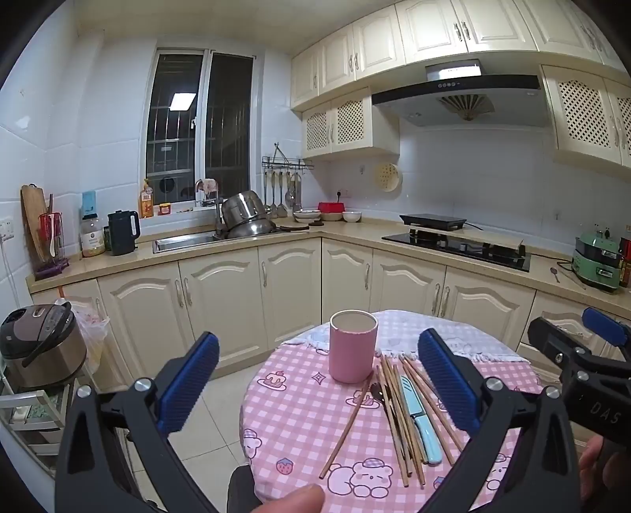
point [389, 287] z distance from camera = 1.18 metres.
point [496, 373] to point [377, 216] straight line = 1.61 metres.
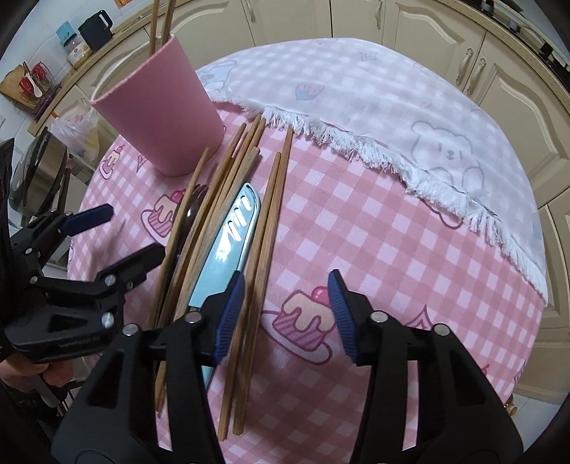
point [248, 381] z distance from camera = 0.12 metres.
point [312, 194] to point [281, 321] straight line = 0.09 metres.
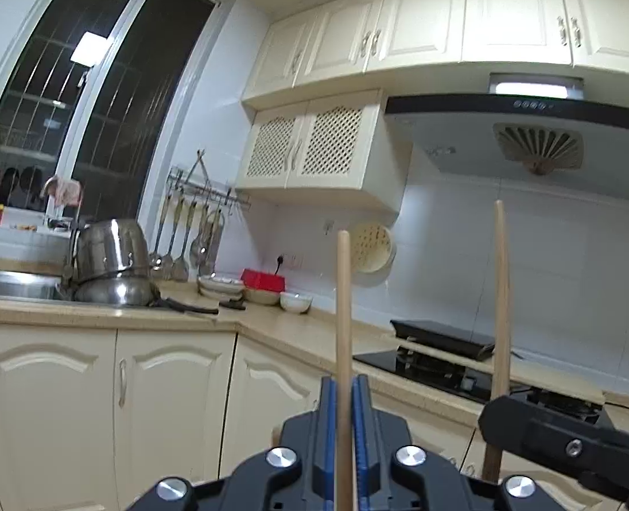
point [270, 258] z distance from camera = 1.94 metres.
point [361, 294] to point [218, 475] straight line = 0.98 metres.
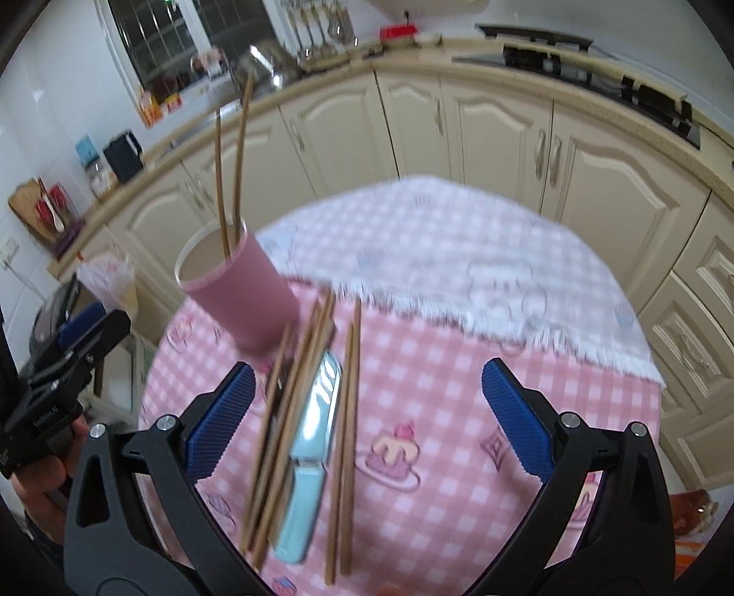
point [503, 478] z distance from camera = 0.15 metres.
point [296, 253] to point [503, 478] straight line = 0.33 metres.
